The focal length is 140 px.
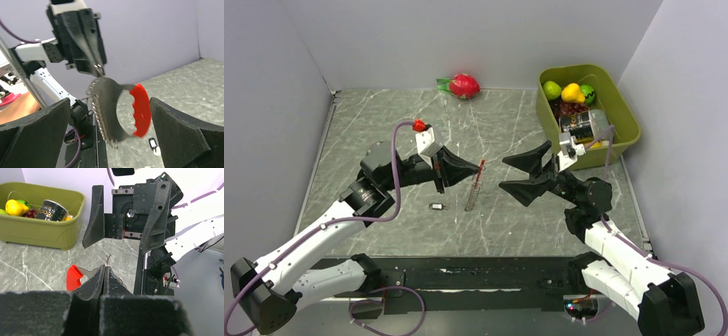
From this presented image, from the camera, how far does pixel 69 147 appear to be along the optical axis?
21.93 inches

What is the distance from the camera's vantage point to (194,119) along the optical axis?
0.087 m

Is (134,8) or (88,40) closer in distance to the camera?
(88,40)

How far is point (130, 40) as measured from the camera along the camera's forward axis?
30.56 inches

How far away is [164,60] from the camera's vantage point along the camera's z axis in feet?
2.829

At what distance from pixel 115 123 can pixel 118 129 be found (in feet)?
0.035

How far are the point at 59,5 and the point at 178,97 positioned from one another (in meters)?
0.578

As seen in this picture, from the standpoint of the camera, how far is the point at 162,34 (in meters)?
0.794

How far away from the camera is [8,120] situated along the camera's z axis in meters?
0.800

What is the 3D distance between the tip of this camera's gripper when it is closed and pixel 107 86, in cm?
4.4

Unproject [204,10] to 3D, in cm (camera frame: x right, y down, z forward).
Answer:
(47.8, -38.7, 72.6)

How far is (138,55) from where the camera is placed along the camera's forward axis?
0.820 m

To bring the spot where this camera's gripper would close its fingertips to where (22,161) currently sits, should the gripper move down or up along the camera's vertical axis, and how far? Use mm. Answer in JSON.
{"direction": "down", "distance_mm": 24}

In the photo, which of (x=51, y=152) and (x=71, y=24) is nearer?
(x=51, y=152)

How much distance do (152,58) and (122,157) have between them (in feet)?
1.943

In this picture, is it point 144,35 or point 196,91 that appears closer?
point 196,91

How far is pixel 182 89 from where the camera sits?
0.655 meters

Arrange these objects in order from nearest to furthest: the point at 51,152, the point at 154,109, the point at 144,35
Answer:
the point at 51,152, the point at 154,109, the point at 144,35

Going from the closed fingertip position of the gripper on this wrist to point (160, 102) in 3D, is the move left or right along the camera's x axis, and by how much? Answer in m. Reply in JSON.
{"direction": "right", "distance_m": 0.046}

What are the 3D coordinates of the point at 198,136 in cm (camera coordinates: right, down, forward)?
(3.8, 2.5, 6.3)

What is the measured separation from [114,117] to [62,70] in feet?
2.233

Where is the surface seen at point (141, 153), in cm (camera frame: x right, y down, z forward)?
(8.7, 22.7, 44.2)

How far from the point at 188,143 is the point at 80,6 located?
248mm

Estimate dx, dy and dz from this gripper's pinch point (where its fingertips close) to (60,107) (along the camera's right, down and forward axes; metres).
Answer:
(-0.042, 0.002, -0.029)

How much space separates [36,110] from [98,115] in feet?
2.795

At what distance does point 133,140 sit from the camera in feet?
1.631

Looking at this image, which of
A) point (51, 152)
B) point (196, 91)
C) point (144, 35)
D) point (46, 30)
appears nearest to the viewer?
point (51, 152)
